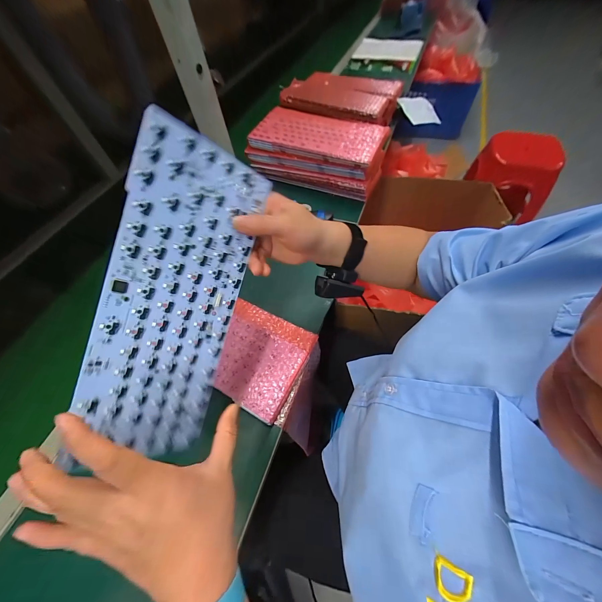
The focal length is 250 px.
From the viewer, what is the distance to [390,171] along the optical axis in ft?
4.553

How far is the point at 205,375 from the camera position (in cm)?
28.3

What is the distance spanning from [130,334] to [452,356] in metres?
0.292

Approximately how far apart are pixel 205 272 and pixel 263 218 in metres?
0.083

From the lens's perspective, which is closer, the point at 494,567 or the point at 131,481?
the point at 494,567

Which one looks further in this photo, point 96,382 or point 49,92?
point 49,92

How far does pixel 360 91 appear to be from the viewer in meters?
0.697

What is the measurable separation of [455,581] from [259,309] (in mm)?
396

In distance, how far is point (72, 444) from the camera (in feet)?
0.548

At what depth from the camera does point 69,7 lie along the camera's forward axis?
2.148 feet

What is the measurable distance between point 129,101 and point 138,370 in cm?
100.0

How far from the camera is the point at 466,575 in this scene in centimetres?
14.9

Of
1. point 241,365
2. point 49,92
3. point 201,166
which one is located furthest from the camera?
point 49,92

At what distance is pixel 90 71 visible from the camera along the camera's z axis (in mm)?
754

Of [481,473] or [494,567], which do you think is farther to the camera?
[481,473]

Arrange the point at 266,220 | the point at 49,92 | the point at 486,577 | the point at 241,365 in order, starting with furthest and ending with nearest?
the point at 49,92
the point at 241,365
the point at 266,220
the point at 486,577

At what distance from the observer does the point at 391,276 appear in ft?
1.321

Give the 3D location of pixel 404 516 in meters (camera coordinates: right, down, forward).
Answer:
(0.078, 0.161, 0.190)

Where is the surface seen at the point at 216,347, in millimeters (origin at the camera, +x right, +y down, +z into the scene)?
(-94, 52, 283)

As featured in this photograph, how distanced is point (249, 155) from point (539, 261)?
64.8cm

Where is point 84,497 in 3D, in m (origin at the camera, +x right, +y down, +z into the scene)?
(-0.150, 0.137, 0.176)

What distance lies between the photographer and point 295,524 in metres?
0.470

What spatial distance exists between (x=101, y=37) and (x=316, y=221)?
947 millimetres
